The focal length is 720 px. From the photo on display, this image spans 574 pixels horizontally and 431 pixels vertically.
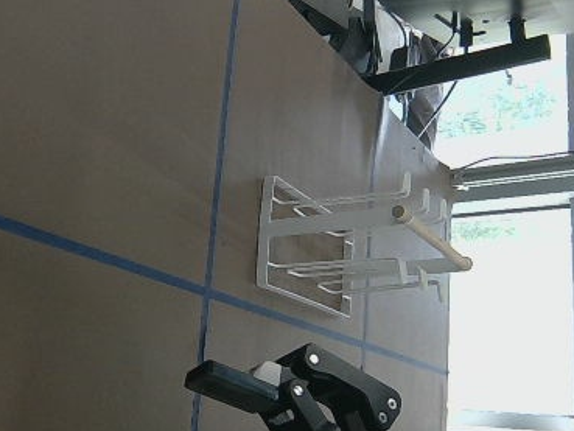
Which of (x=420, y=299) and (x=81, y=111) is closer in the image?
(x=81, y=111)

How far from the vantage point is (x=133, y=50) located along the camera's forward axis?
0.667m

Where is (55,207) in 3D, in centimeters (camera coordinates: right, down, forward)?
(-18.5, -0.7, 56.5)

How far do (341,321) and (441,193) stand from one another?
523 millimetres

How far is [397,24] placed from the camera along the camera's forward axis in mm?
1591

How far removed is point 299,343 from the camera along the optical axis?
901 mm

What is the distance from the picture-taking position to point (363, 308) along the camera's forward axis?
3.527 feet

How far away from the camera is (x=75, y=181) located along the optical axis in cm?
58.7

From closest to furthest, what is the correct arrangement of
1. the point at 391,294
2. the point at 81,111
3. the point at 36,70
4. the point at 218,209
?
the point at 36,70 → the point at 81,111 → the point at 218,209 → the point at 391,294

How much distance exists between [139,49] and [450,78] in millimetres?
741

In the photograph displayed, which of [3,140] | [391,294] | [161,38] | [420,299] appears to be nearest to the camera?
[3,140]

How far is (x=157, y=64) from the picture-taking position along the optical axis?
0.697 m

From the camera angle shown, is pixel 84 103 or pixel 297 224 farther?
pixel 297 224

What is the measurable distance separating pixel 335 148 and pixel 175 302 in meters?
0.428

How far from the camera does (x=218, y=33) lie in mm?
796

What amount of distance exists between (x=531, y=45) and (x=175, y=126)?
0.720m

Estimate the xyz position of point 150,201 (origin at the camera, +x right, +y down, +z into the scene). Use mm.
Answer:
(-128, -13, 669)

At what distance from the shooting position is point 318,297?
0.951m

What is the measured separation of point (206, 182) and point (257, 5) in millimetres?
252

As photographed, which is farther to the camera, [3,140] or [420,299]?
[420,299]

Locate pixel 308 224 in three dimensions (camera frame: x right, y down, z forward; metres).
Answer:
(0.024, 0.011, 0.808)

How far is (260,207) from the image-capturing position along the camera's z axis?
0.844m

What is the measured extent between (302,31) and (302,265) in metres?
0.320
